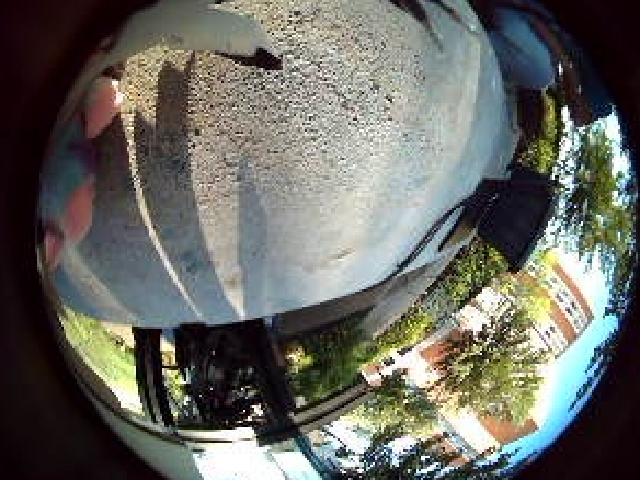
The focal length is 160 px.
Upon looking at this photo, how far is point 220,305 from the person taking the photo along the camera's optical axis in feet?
0.565

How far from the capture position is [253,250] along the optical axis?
5.52 inches

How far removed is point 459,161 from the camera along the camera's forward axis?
18.6 centimetres

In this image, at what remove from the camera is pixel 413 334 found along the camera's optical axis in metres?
4.119

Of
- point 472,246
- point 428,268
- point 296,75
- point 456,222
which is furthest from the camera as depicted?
point 472,246

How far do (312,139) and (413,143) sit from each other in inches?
4.26

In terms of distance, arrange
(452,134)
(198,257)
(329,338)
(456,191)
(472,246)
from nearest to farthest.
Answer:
1. (198,257)
2. (452,134)
3. (456,191)
4. (329,338)
5. (472,246)

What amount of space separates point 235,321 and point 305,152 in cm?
23.3

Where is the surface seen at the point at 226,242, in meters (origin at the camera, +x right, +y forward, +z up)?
(-0.074, 0.123, -0.003)

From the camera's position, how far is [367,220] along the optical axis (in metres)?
0.180

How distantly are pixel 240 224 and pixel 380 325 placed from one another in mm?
4577

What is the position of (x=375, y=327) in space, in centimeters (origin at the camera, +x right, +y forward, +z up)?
(132.5, 367.9, -218.1)

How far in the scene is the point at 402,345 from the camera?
4.221 meters

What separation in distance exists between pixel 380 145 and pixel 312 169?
64 mm

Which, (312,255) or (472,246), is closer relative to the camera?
(312,255)

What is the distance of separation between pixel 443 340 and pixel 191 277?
247.59 inches

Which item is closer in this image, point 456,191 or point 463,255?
point 456,191

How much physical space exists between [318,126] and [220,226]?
99 millimetres

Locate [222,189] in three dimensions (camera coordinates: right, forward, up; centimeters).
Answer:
(-6.4, 9.5, 3.1)

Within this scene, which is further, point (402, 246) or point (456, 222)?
point (456, 222)

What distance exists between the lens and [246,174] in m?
0.096

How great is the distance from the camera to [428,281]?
327.5cm

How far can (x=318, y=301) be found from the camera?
0.898 ft
